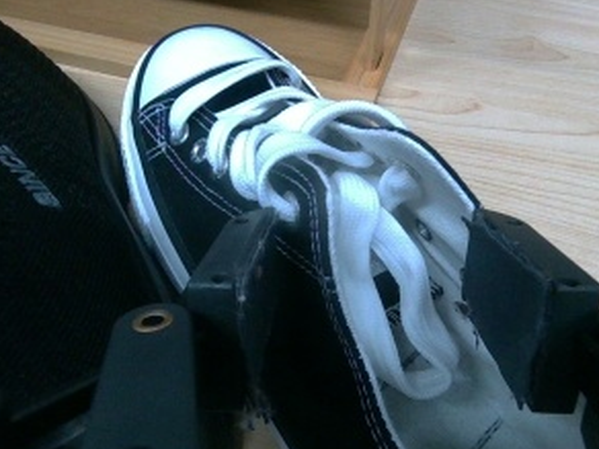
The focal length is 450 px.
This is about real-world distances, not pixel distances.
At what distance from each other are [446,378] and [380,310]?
0.029 metres

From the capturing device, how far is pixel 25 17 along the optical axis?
0.294m

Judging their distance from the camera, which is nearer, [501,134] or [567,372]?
[567,372]

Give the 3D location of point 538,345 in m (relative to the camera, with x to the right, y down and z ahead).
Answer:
(0.040, 0.020, 0.071)

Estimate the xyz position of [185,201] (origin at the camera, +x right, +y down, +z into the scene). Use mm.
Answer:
(-37, -7, 149)

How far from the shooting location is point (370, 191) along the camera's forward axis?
101 millimetres

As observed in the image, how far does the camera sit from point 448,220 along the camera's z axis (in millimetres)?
109

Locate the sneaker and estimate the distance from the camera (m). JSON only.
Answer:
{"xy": [304, 234], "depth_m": 0.094}

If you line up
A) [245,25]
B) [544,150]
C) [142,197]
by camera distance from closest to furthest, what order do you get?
[142,197] → [544,150] → [245,25]

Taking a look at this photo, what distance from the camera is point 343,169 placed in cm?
11.0

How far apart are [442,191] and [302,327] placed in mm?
46

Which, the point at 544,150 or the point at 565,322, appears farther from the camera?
the point at 544,150

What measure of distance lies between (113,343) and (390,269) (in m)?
0.061

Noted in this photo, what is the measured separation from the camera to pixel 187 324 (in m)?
0.067

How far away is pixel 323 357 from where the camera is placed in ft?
0.294

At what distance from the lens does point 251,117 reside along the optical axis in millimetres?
133

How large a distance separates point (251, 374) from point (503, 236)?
0.054 m

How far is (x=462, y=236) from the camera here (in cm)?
10.8
